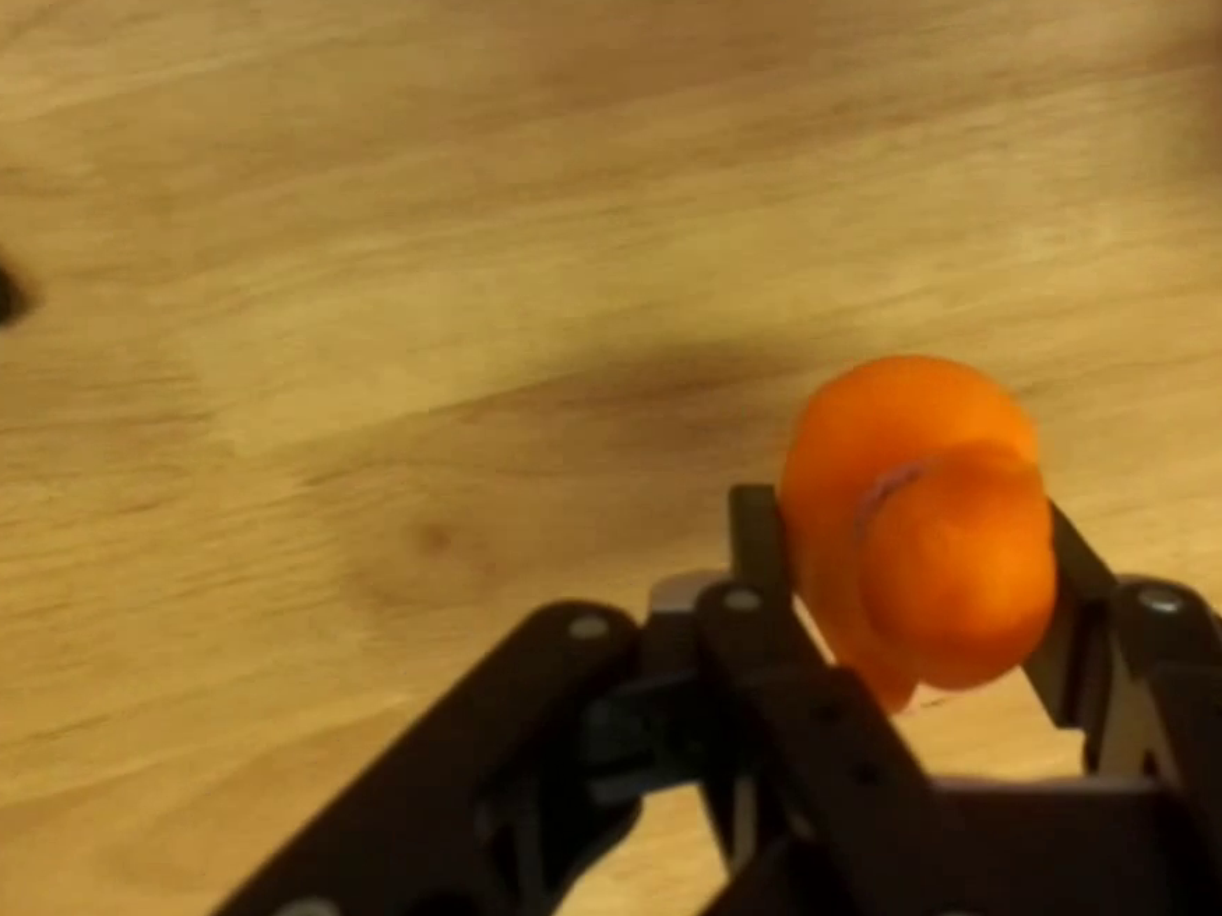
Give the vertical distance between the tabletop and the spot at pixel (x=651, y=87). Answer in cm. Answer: 0.0 centimeters
